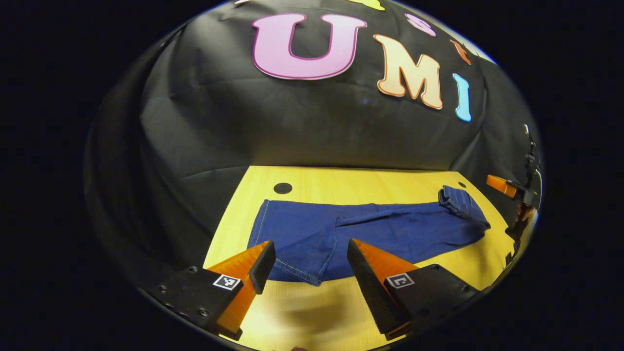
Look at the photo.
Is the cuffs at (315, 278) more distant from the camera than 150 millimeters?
Yes

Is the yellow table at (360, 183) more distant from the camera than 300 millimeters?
Yes

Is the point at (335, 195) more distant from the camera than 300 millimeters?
Yes

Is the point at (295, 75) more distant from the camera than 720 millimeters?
No

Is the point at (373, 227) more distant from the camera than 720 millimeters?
No

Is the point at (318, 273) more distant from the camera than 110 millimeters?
Yes

